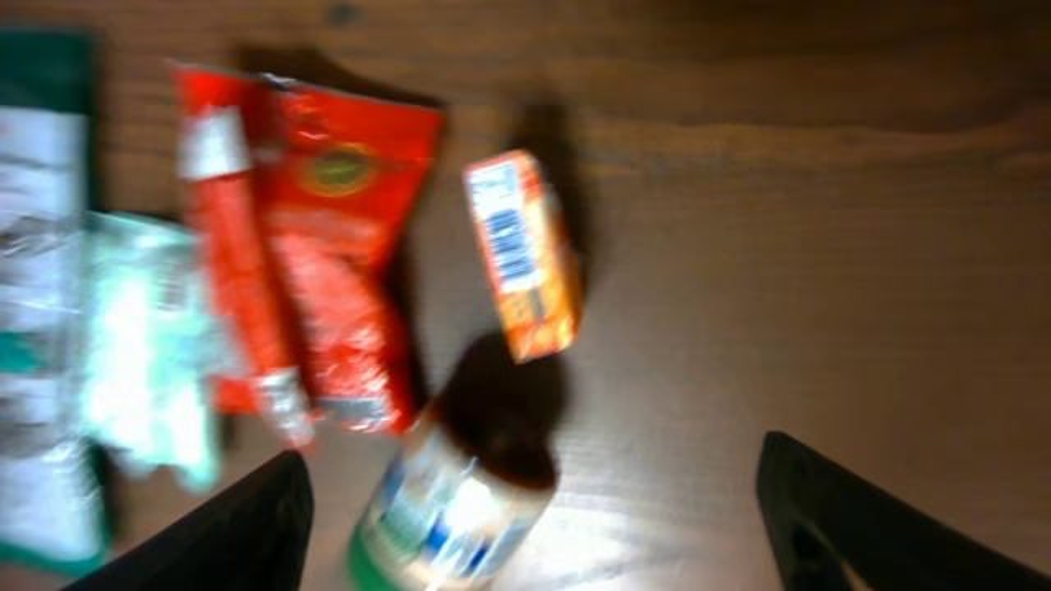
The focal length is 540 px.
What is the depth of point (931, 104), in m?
0.21
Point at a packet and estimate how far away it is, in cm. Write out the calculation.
Pixel: (516, 212)
Edge pixels: (498, 157), (556, 352)
Span in pixels = sqrt((556 - 498)^2 + (352 - 157)^2) = 203 px
Actual span ≈ 7.4 cm
Distance from the camera = focal length * actual span / span in pixels = 540 * 7.4 / 203 = 19.7 cm
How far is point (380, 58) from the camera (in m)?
0.24
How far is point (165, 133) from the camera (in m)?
0.27
